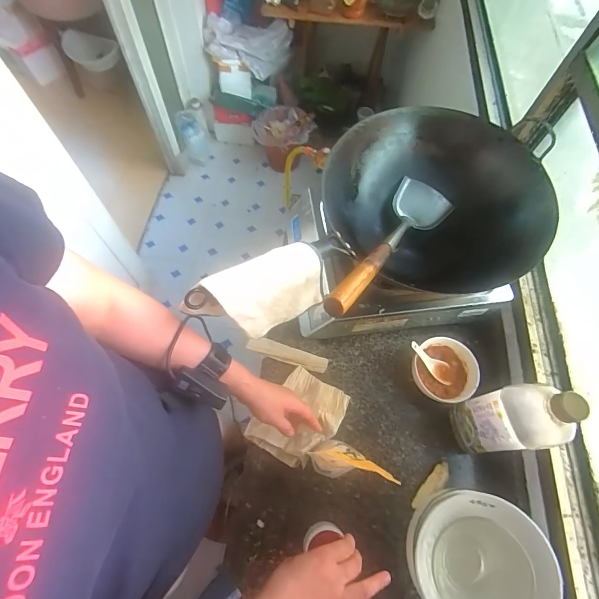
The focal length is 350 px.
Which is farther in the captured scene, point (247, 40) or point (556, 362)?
point (247, 40)

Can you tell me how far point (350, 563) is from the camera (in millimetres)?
434

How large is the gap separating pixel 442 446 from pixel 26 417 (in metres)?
0.607

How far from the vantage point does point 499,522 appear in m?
0.465

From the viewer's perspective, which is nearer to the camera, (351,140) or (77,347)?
(77,347)

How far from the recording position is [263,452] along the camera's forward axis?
593 millimetres

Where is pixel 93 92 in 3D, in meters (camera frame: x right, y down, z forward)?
(-1.047, -1.055, 1.762)

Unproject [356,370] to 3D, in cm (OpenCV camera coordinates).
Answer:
(10.8, 13.5, 66.0)

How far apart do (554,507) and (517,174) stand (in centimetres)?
48.7

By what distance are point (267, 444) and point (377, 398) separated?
21.4 centimetres

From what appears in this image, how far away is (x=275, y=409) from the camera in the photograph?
507mm

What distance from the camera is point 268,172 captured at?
1.789 m

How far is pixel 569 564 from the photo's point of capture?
0.447 metres

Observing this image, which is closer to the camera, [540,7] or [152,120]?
[540,7]

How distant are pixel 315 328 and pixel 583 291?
0.428 m

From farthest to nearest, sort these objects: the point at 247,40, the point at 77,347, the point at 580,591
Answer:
the point at 247,40, the point at 580,591, the point at 77,347

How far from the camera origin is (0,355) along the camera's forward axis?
194 mm

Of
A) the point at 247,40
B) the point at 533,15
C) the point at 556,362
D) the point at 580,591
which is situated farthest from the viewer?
the point at 247,40

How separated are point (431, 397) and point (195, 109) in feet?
5.632

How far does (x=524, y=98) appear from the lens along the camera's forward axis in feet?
3.047

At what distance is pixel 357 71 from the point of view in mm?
1849

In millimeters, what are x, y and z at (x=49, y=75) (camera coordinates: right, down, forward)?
(-1248, -1120, 1727)

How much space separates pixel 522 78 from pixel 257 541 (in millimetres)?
1207
